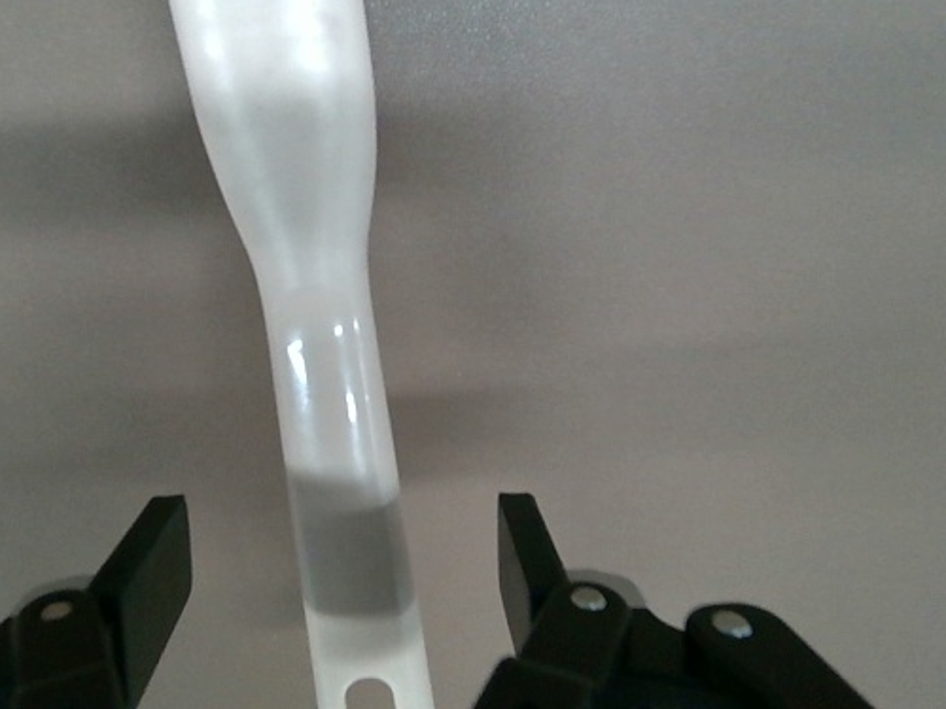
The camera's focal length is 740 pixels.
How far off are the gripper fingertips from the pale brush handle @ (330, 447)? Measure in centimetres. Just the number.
2.3
